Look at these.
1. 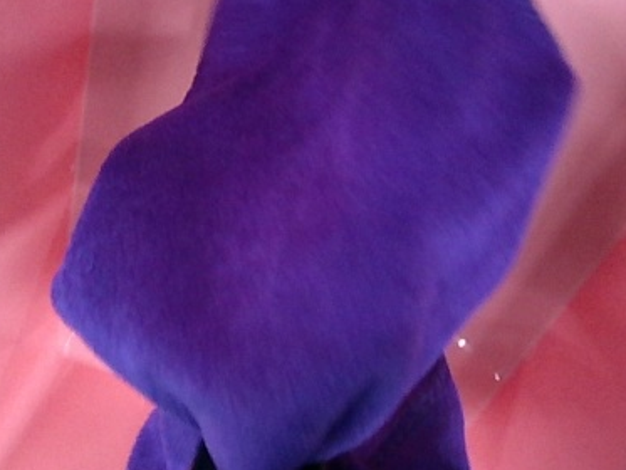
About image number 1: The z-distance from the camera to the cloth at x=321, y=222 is 15.2 centimetres.
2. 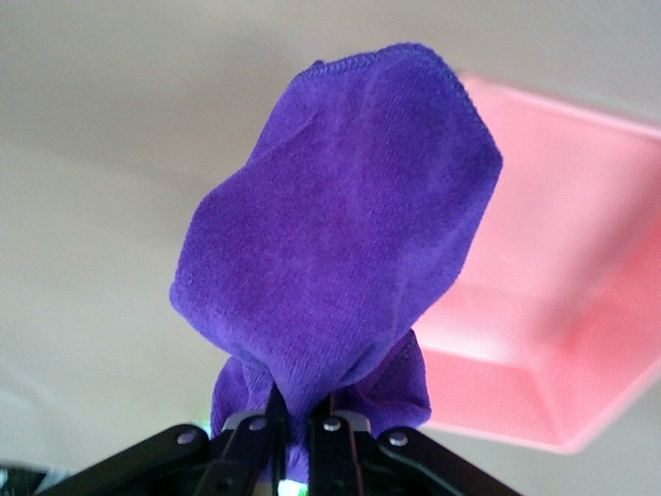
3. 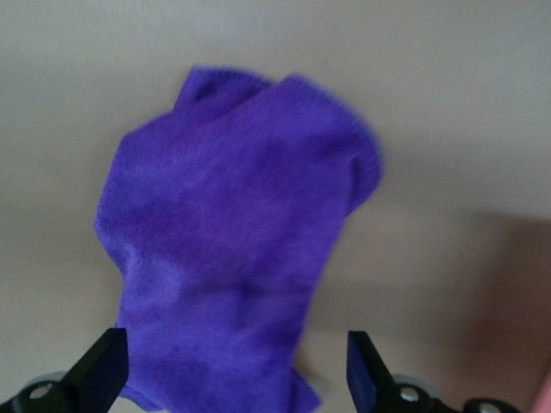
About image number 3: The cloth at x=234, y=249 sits 20.5 centimetres from the camera.
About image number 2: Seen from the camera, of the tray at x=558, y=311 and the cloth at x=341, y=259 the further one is the tray.
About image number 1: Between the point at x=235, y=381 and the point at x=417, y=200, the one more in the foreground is the point at x=235, y=381.
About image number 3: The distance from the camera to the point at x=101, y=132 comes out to 20.7 centimetres.
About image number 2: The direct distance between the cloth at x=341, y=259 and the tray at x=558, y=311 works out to 40.1 centimetres.
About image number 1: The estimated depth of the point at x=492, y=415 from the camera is 31.9 centimetres.
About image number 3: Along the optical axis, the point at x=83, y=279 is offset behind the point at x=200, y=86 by 4.6 centimetres.
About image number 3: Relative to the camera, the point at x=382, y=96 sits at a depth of 19.3 centimetres.
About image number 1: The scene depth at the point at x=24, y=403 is 31.7 centimetres.
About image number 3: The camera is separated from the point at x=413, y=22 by 18.0 centimetres.
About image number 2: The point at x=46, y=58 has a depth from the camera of 32.5 centimetres.
